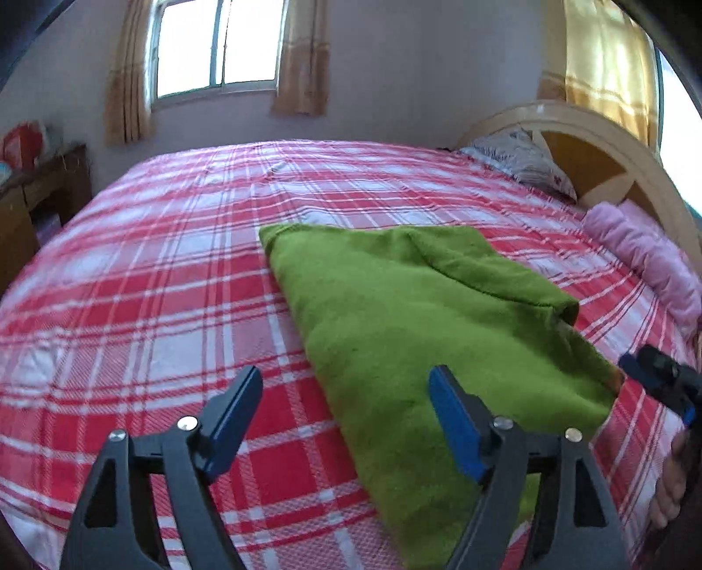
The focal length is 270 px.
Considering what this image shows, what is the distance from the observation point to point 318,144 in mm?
934

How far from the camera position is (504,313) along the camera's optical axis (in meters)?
0.168

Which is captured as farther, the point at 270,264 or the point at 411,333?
the point at 270,264

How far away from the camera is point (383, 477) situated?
0.323 ft

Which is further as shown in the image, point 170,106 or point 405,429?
point 170,106

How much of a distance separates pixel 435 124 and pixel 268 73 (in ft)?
4.327

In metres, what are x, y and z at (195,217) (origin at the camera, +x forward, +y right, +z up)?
(0.338, -0.216, 0.119)

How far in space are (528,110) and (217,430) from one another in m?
1.712

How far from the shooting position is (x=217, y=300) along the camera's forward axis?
0.212 metres

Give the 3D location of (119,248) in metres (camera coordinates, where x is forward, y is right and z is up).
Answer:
(0.259, -0.296, 0.066)

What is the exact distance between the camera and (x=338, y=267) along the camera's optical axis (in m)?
0.200

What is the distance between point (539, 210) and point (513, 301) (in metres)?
0.639

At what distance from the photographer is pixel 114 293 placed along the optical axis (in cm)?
19.8

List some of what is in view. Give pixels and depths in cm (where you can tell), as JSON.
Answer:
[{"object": "patterned pillow", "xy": [522, 162], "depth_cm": 84.0}, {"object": "small green knitted garment", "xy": [421, 324], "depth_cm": 15.2}, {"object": "pink rolled blanket", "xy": [644, 259]}, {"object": "wooden cabinet", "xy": [31, 196]}, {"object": "curved wooden headboard", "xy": [614, 144]}, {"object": "red plaid bed", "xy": [175, 271], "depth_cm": 23.5}]

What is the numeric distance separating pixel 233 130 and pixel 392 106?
3.869 ft

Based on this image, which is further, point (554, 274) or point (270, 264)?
point (554, 274)

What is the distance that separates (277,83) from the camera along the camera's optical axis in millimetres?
1322

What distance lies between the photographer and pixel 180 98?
1.159 m
